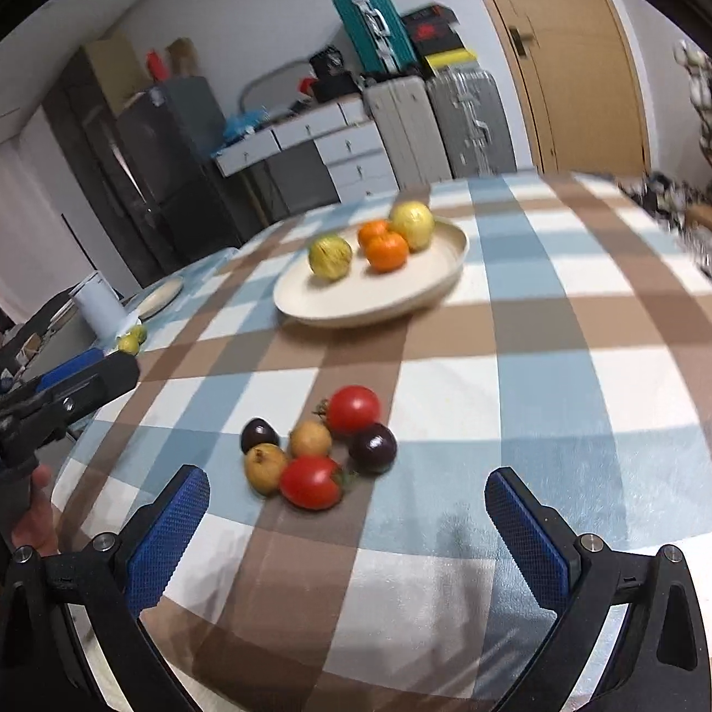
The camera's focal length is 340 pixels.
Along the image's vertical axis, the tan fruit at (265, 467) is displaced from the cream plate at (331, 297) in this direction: down.
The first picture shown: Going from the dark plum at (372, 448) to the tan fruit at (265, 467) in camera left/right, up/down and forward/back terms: 57 mm to the left, 13 mm down and 9 mm forward.
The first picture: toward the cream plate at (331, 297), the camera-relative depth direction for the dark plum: farther
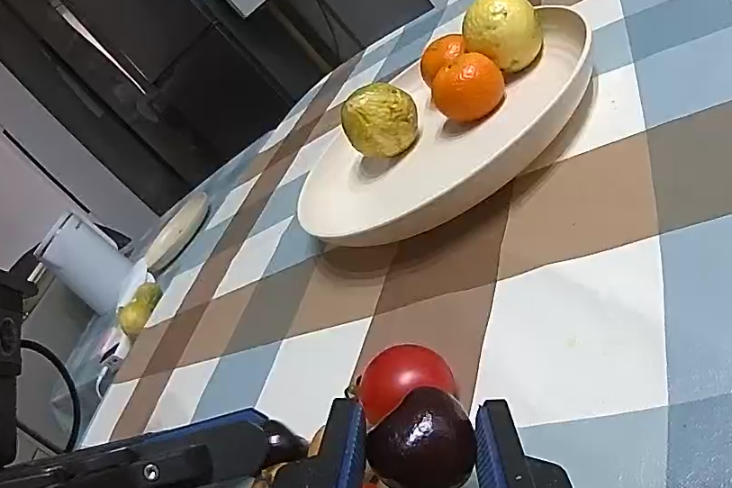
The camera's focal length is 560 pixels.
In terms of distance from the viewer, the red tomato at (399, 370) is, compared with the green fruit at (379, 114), closer.
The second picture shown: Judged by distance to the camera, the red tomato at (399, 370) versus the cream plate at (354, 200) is closer.
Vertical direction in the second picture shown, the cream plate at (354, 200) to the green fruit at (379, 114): up.
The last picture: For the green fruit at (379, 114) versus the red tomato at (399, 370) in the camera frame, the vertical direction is up.
